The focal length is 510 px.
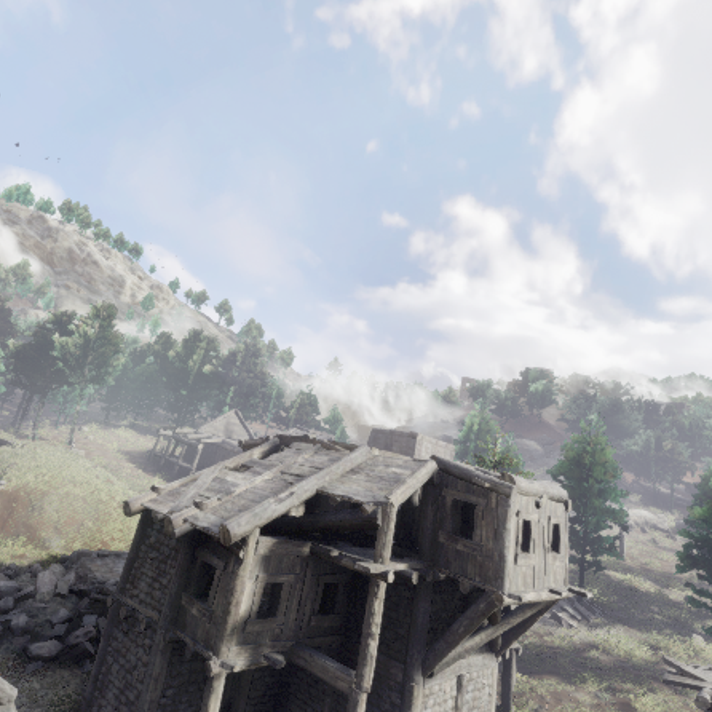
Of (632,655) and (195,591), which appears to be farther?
(632,655)

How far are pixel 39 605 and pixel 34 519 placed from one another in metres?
7.39

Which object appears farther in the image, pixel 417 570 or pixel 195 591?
pixel 417 570

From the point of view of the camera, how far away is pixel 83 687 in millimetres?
16682

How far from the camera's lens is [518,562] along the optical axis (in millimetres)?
14289

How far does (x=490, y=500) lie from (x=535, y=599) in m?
3.20

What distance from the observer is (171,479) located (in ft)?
155

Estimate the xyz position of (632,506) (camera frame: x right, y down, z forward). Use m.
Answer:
(39.91, 22.35, 79.35)

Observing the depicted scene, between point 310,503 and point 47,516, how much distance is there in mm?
16552

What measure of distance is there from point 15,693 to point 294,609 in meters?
6.91

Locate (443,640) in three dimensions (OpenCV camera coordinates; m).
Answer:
(2.26, 7.75, 14.15)

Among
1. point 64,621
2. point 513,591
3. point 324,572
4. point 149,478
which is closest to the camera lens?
point 513,591

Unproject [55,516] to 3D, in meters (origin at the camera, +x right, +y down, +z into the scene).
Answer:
(-15.99, 8.60, 25.59)

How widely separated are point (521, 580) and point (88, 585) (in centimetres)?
1775

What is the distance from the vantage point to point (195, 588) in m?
13.7

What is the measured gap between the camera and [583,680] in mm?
23030

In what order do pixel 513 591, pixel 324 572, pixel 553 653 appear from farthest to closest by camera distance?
pixel 553 653 > pixel 324 572 > pixel 513 591

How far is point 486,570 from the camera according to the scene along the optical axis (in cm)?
1410

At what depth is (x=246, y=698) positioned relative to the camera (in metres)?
15.6

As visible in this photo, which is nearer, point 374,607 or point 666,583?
point 374,607

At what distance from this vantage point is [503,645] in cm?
1760

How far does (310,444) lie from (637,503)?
260 ft

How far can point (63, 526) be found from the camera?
25.7 meters
